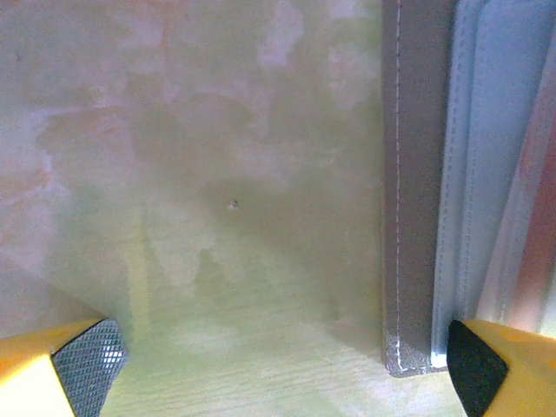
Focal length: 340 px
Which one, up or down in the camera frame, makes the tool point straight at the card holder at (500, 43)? up
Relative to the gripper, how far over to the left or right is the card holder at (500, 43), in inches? right: 1.9 inches
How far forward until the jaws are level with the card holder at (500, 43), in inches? 0.6 inches
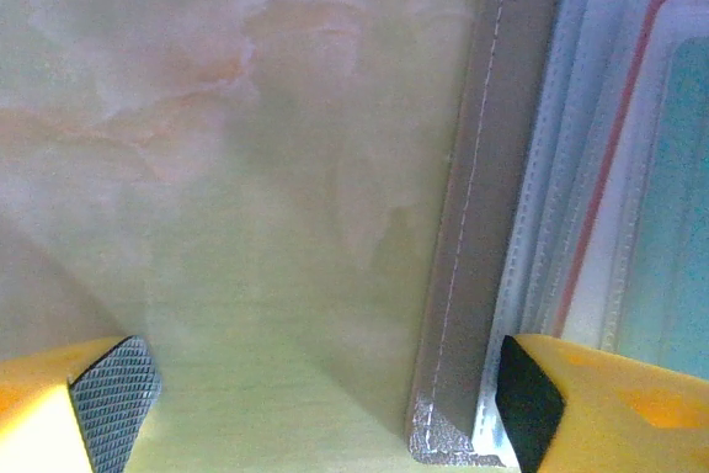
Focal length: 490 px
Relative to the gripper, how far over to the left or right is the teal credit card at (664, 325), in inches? right: 2.7 inches
